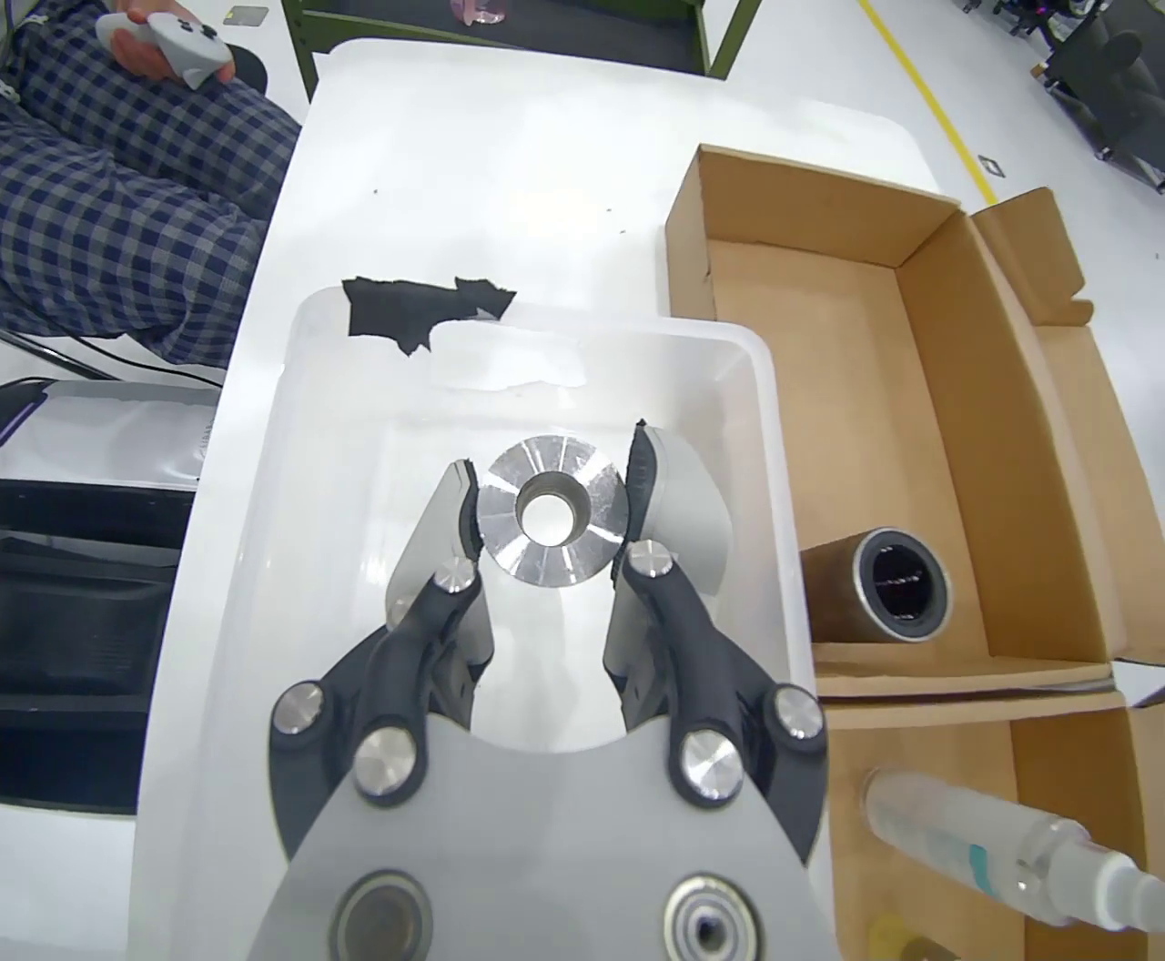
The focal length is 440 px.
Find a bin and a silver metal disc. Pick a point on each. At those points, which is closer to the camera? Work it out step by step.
Bin: at (755, 383), depth: about 18.2 cm
Silver metal disc: at (509, 522), depth: about 11.1 cm
Compare the depths: 11.1 < 18.2
Closer: silver metal disc
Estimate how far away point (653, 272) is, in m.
0.319
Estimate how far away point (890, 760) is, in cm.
22.2
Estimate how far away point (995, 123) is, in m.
1.775
